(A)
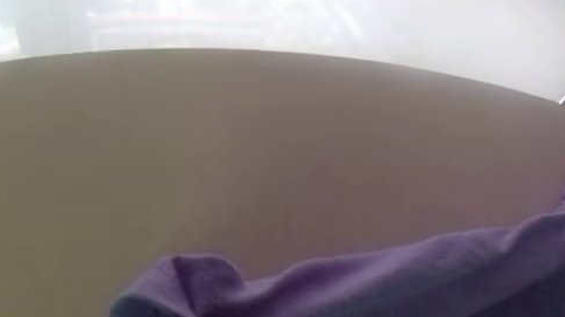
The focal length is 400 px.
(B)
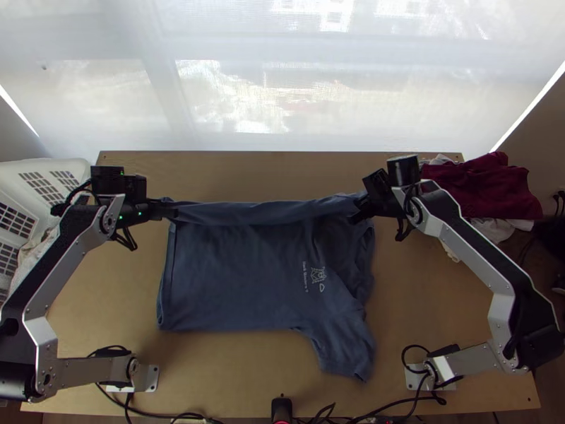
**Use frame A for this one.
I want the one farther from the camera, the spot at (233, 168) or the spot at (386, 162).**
spot at (386, 162)

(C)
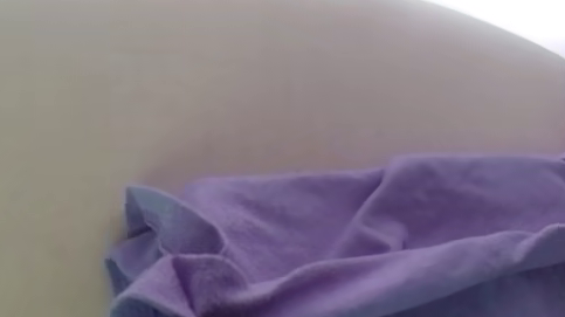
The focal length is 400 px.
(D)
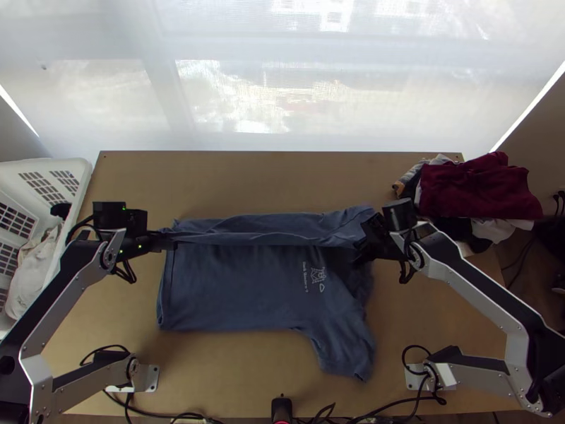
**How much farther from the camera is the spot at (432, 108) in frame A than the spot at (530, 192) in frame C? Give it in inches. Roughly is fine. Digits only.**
5

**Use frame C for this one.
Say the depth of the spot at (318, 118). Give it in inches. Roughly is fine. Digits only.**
11

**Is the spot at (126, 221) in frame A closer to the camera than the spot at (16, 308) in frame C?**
no

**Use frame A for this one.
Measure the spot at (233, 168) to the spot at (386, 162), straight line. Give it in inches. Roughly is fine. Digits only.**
6

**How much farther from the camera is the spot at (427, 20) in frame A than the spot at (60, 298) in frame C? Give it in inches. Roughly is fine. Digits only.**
20

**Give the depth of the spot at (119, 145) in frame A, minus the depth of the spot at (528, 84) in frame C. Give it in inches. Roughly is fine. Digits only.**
-7

